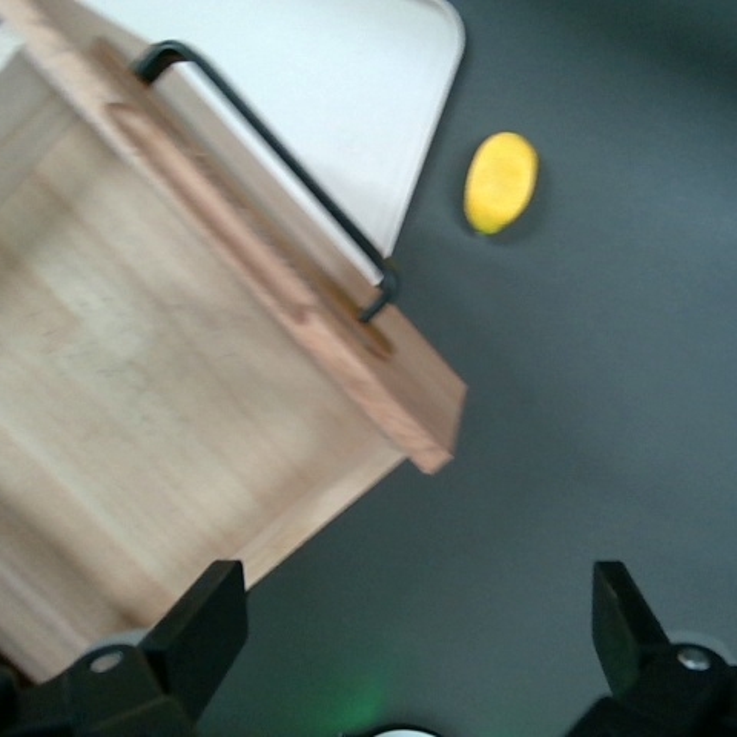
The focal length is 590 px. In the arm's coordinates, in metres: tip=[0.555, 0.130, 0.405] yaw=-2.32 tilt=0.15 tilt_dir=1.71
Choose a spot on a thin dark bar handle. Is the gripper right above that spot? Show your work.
Thin dark bar handle: pixel (160, 54)
Where the gripper would land: (483, 316)
Offset right in the picture: about -0.138 m
Offset up in the picture: about 0.169 m
Picture right, in the arm's axes = (cos(yaw), sin(yaw)) = (cos(-2.32), sin(-2.32)) = (-0.681, -0.732)
Picture up, in the arm's axes = (-sin(yaw), cos(yaw)) = (0.732, -0.681)
Move = offset right * picture right + offset up * picture up = -0.138 * (-0.681, -0.732) + 0.169 * (0.732, -0.681) = (0.218, -0.014) m
Target = tip + move = (0.555, 0.130) + (0.218, -0.014) = (0.773, 0.116) m
Length of the move = sqrt(0.218^2 + (-0.014)^2) = 0.218 m
Lined up (within 0.02 m)? 0.218 >= 0.02, so no
